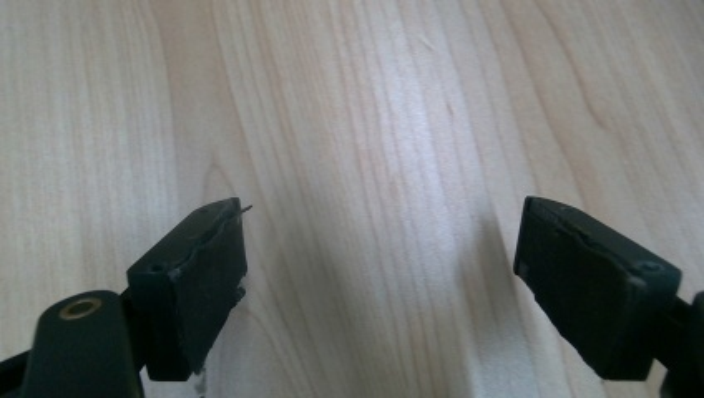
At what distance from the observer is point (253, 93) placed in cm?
12.4

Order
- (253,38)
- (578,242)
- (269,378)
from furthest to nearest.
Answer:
1. (253,38)
2. (269,378)
3. (578,242)

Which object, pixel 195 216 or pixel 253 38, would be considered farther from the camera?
pixel 253 38

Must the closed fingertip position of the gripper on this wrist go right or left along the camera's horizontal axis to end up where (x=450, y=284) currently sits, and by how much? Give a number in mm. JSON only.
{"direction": "right", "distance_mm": 22}

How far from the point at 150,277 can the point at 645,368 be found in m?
0.090

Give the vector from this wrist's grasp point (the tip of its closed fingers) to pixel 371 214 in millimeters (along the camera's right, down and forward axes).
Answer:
(-2, -1, 4)

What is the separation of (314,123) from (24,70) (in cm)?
10.5

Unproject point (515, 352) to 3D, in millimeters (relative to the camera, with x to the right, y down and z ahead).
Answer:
(50, 47, 109)

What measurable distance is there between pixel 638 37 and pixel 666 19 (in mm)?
13

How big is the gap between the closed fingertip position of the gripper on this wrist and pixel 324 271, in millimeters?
24

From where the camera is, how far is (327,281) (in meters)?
0.113

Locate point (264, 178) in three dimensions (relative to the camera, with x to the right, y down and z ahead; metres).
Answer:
(-0.028, -0.007, 0.119)

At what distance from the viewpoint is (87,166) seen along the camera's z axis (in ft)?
0.393

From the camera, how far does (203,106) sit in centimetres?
12.4

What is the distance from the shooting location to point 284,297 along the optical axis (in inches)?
4.42

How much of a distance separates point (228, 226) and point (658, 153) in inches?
5.43

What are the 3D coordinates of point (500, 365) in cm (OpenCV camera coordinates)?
(4.5, 5.1, 10.8)

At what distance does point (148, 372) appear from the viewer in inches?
2.63

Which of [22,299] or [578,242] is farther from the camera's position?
[22,299]

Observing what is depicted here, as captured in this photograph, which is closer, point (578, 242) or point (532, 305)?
point (578, 242)

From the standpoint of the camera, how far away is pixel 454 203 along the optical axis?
117 millimetres

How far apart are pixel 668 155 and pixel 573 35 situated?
0.052 metres

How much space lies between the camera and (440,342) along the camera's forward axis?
11.0cm

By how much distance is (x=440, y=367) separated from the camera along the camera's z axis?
0.108 meters

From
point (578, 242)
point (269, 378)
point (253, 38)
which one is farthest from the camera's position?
point (253, 38)

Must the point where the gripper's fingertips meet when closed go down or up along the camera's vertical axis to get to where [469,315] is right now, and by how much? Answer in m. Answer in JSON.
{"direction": "down", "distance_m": 0.030}

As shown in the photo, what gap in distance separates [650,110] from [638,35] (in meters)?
0.028
